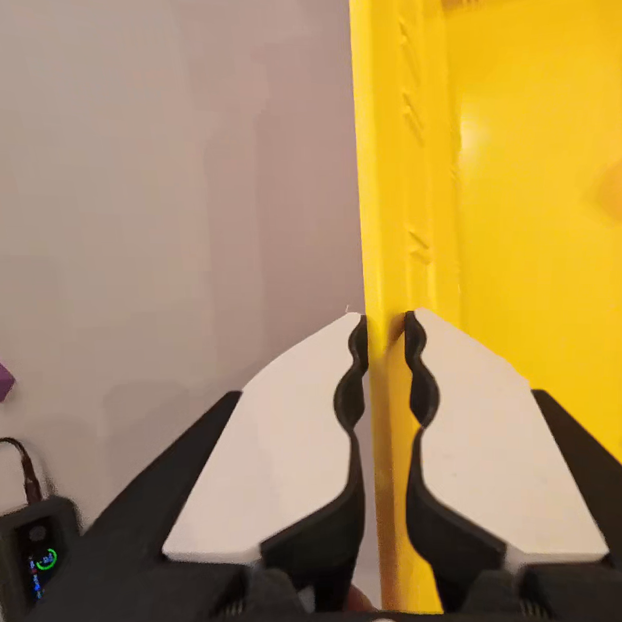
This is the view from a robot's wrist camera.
Query: camera to the spot at (533, 12) distance pls
I need it in centimetres. Roughly is fine.
Result: Approximately 21 cm.
Query: Estimate the distance from the camera to the spot at (182, 405). I need it in centimetres. Roughly is fine.
Result: It's 29 cm away.
Query: Of the spot at (254, 462) and the spot at (345, 195), which one is farther from the camera?
Result: Farther: the spot at (345, 195)
Query: between the spot at (380, 50) and the spot at (308, 348) which is further from camera
Result: Looks like the spot at (380, 50).
Query: What is the distance between the spot at (308, 348) and the spot at (533, 12), measured point to point? I need it in centimetres. Roughly is fine.
Result: About 21 cm.
Query: Is the gap between the camera and the spot at (125, 60) smaller than 20 cm? (yes/no)
Result: No.
Query: distance the spot at (182, 405) and the spot at (125, 60)
I need it in centimetres. Roughly is fine.
Result: Straight line: 22 cm.
Query: Between the spot at (254, 462) and the spot at (345, 195), how far is it? I need it in centimetres. Roughly is fine.
Result: Close to 19 cm.
